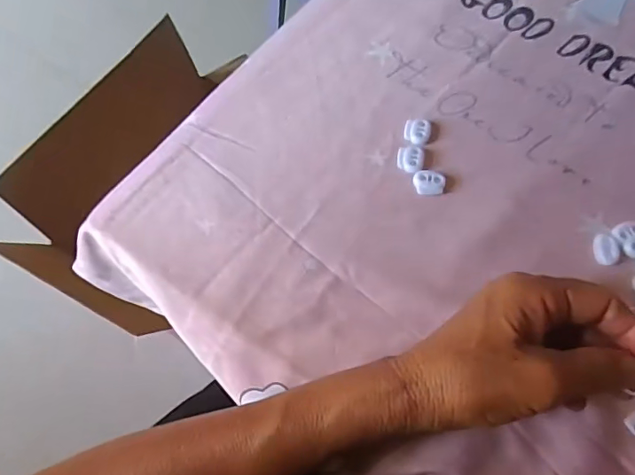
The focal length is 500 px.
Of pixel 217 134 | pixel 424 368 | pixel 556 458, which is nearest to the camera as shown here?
pixel 424 368

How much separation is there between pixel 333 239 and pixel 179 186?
116mm

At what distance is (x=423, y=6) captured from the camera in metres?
0.432

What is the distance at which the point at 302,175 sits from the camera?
1.176ft

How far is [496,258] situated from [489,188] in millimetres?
54

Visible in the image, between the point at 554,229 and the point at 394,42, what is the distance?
199 millimetres

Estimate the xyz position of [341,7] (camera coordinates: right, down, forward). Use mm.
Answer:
(20, -199, 431)

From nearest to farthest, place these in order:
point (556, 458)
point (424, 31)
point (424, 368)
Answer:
point (424, 368) → point (556, 458) → point (424, 31)

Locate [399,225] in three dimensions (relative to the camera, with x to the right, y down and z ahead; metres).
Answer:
(0.056, -0.008, 0.340)

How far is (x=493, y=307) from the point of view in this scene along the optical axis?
25.0 cm

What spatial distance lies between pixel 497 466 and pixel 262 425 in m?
0.137

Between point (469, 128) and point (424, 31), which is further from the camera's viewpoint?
point (424, 31)

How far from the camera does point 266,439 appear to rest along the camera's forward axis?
0.775ft

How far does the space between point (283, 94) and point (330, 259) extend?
145 mm

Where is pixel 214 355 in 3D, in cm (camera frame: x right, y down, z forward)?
(-6.5, 7.4, 31.1)

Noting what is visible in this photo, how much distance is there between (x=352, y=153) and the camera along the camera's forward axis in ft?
1.212

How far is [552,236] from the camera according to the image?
339mm

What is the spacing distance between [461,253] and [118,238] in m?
0.228

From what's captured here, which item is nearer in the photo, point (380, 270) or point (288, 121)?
point (380, 270)

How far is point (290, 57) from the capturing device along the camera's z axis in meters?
0.406

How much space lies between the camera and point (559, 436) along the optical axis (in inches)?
11.18

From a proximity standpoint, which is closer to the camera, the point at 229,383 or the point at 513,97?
the point at 229,383

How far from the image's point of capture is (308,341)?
306mm
